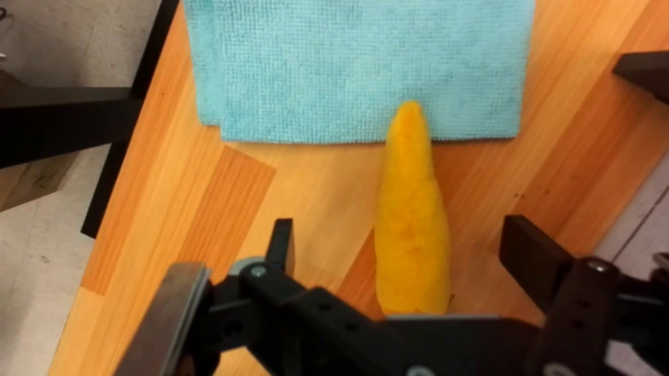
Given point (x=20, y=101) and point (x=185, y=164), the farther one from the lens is point (x=20, y=101).
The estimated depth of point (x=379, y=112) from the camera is 7.3 inches.
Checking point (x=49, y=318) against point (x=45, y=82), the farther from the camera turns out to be point (x=49, y=318).
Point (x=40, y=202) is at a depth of 33.2 inches.
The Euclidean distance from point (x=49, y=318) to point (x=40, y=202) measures 11.5 inches.
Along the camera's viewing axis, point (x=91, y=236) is 32.5 inches out.
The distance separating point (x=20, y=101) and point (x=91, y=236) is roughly 18.6 inches.
